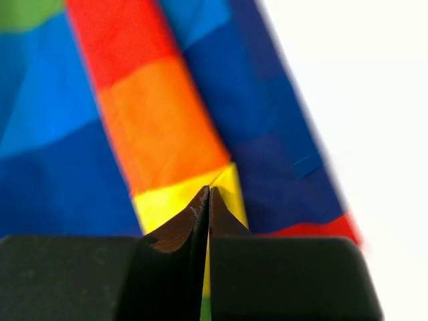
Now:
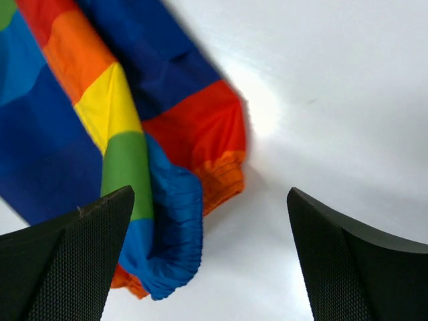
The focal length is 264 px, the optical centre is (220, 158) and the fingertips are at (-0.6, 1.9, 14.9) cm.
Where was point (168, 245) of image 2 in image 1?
out of view
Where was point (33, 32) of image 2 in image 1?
[87, 59]
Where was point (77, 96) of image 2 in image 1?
[145, 187]
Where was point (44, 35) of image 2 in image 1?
[109, 72]
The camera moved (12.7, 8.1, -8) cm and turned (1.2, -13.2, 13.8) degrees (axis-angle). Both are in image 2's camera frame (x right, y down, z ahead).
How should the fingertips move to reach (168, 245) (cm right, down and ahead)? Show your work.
Same point in image 1: out of view, so can't triangulate
Estimated depth ≈ 19.4 cm
Right of the camera = (x - centre x) × depth / focal length = (168 - 220) × 19.4 / 264 = -3.8 cm
Down from the camera = (y - centre y) × depth / focal length = (245 - 158) × 19.4 / 264 = 6.4 cm
Offset = (right, down, depth) - fingertips = (-3.8, 6.4, 19.4) - (-0.6, 1.9, 14.9) = (-3.2, 4.5, 4.5) cm
Between the fingers? no
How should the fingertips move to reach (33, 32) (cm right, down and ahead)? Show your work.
Same point in image 1: (87, 59)
Lens distortion: small
With the camera's turn undone = (87, 59) rotated by (-1.2, 13.2, -13.8) degrees = (140, 98)
Parallax in x = 140 - 33 = 107 px
Pixels from centre = 140 - 220 = -80 px
Depth = (focal length × move right - pixels from centre × move ahead) / parallax = (264 × 12.7 - (-80) × (-8)) / 107 = (3352.8 - 640) / 107 = 2712.8 / 107 = 25.4 cm
Right of the camera ≈ -18.3 cm
Down from the camera ≈ -12.3 cm
Offset = (right, down, depth) - fingertips = (-18.3, -12.3, 25.4) - (-0.6, 1.9, 14.9) = (-17.7, -14.2, 10.5) cm
Between the fingers? no
